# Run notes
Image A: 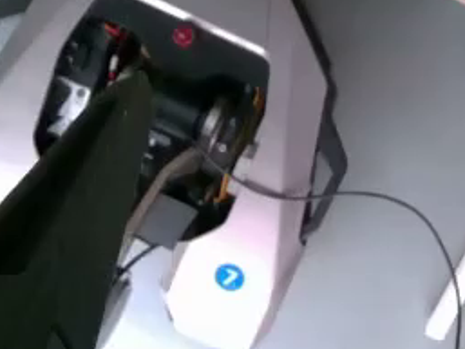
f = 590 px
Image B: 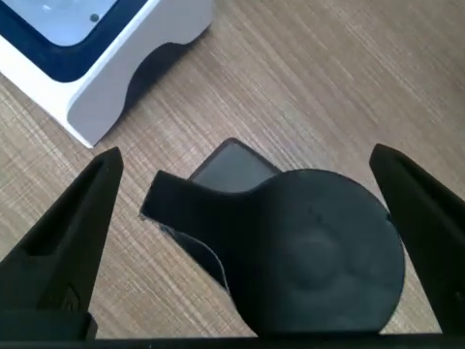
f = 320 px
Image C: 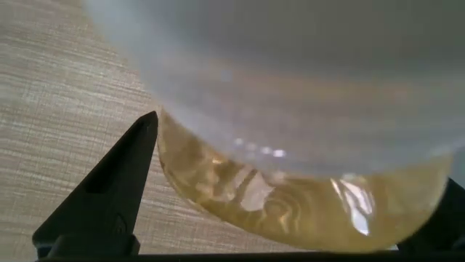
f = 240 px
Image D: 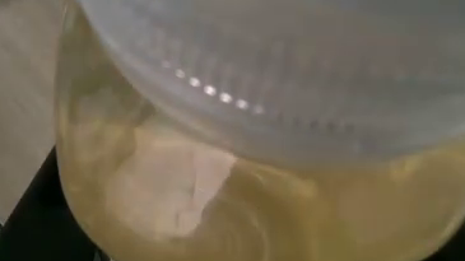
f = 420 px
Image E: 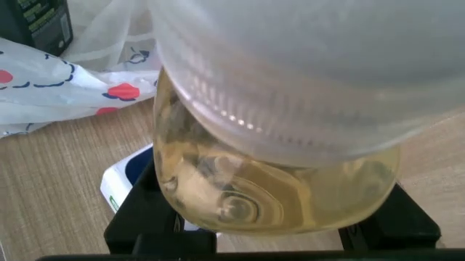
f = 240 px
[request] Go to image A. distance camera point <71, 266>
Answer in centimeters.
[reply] 9.1 cm.
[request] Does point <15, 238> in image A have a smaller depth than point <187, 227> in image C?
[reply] Yes.
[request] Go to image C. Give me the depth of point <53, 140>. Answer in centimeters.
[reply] 18.4 cm.
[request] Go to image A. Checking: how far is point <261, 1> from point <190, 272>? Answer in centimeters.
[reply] 42.2 cm.
